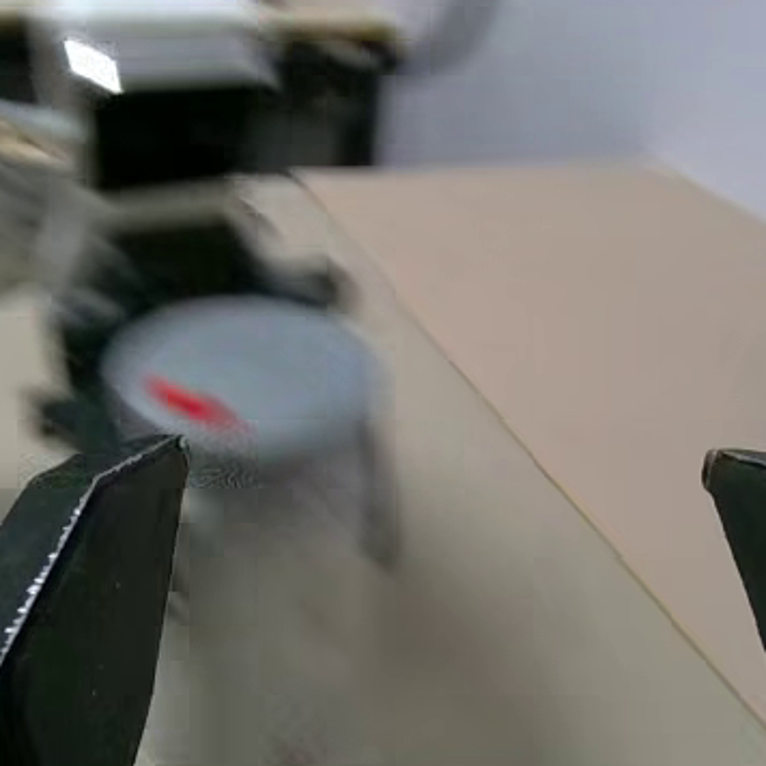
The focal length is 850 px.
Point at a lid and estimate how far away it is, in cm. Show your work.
Position in the image: (263, 384)
Edges: (109, 390), (378, 374)
Apparent span = √((378 − 109)² + (390 − 374)²) = 269 px
Physical span ≈ 5.1 cm
Distance from the camera = focal length × physical span ÷ apparent span = 850 × 5.1 ÷ 269 = 16.1 cm
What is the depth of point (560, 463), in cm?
40.3
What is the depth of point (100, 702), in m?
0.071
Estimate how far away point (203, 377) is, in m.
0.158
